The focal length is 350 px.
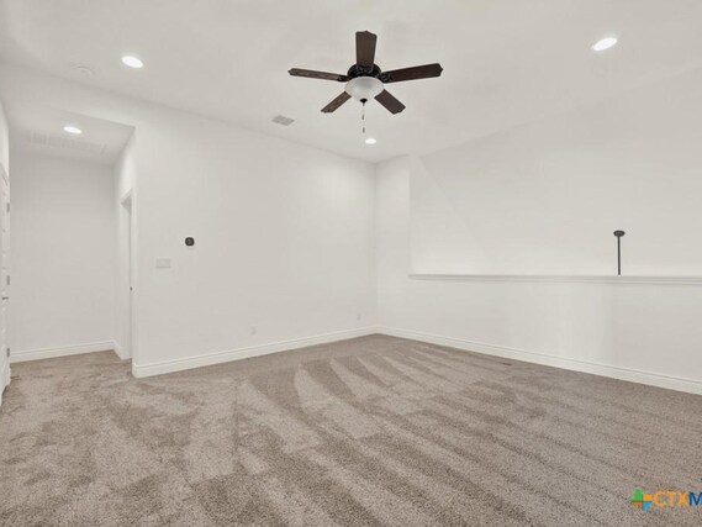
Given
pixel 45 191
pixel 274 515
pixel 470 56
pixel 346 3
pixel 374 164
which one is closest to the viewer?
pixel 274 515

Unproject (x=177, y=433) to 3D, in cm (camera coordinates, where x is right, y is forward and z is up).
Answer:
(-119, 240, -117)

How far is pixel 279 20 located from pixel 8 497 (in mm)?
3297

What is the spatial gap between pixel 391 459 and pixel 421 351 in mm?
2738

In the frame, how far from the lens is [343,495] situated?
1.75 metres

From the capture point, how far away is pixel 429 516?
1.60m

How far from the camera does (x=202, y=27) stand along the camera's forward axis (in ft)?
8.73

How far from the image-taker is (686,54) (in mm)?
3064

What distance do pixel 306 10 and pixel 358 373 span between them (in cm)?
323

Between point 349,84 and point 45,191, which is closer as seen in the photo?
point 349,84

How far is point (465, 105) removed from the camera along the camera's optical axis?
3960 mm

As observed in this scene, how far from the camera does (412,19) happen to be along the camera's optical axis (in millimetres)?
2594

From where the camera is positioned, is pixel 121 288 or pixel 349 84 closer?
pixel 349 84

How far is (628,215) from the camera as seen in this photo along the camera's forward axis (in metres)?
3.79

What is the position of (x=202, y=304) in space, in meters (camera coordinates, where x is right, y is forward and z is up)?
(-1.72, 4.09, -0.47)

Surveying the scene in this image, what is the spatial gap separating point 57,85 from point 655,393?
20.1 ft

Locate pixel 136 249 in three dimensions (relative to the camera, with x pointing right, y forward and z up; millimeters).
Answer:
(-2261, 3695, 142)

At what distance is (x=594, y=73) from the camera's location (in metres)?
3.31

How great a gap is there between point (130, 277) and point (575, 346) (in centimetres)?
533

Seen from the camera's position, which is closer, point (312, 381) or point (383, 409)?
point (383, 409)

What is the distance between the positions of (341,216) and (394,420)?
3550 millimetres

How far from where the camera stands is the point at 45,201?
4614mm

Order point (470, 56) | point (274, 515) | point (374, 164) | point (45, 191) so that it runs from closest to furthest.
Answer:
1. point (274, 515)
2. point (470, 56)
3. point (45, 191)
4. point (374, 164)
